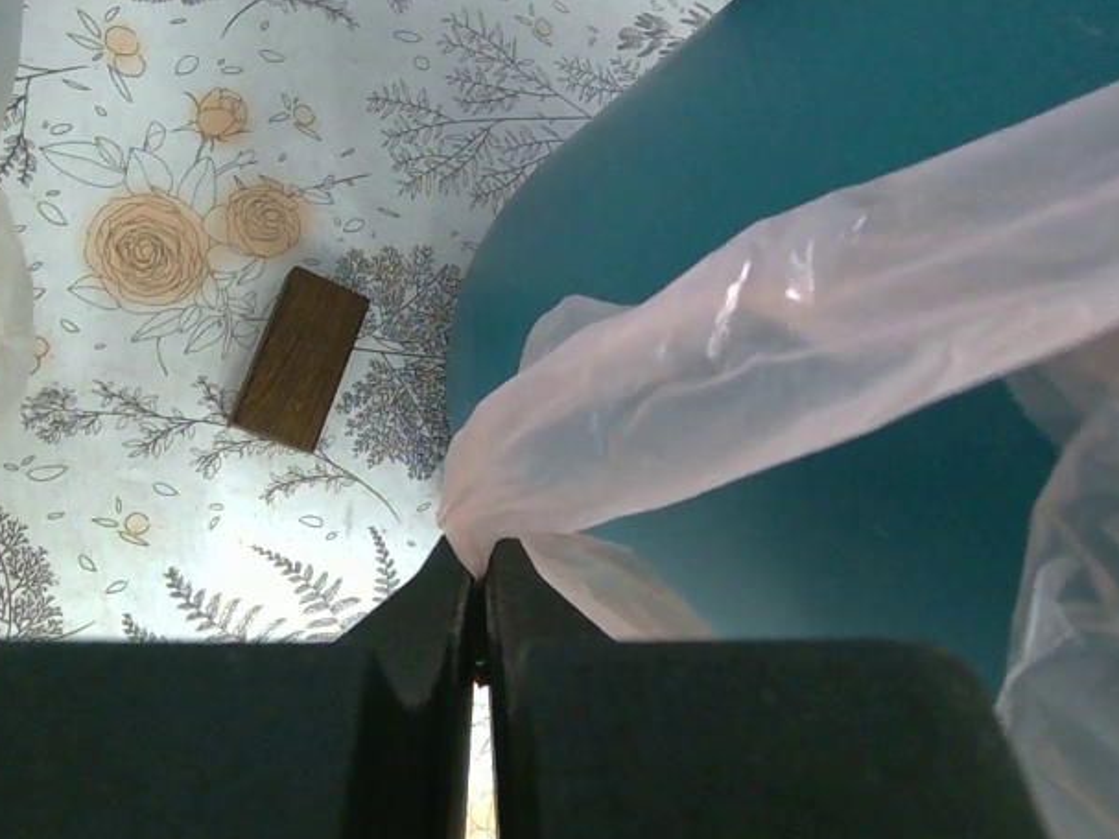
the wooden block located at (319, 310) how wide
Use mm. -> 29
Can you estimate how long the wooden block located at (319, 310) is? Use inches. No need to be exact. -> 2
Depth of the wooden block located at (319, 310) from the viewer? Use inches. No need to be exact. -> 11
